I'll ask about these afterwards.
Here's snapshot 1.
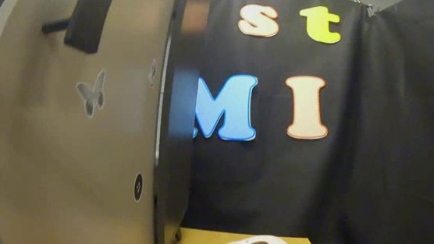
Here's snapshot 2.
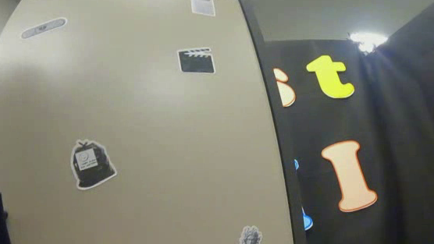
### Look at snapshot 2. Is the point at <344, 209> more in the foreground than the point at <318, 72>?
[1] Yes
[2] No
[1]

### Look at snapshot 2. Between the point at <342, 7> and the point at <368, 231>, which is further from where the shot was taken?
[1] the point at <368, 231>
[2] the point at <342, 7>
[2]

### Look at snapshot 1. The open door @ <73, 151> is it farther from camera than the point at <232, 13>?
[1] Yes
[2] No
[2]

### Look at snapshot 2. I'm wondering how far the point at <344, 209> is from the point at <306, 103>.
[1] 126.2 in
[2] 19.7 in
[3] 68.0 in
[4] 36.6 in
[2]

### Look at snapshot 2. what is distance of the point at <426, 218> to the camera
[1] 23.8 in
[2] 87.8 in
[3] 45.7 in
[1]

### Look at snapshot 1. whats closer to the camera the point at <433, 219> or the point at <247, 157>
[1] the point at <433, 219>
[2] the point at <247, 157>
[1]

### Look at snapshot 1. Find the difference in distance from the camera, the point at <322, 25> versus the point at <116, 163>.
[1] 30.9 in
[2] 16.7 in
[1]

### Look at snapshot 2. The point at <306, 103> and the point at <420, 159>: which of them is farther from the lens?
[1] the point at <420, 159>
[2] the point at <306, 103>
[2]

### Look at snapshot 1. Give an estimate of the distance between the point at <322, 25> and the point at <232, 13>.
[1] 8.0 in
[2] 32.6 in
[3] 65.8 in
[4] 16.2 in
[4]

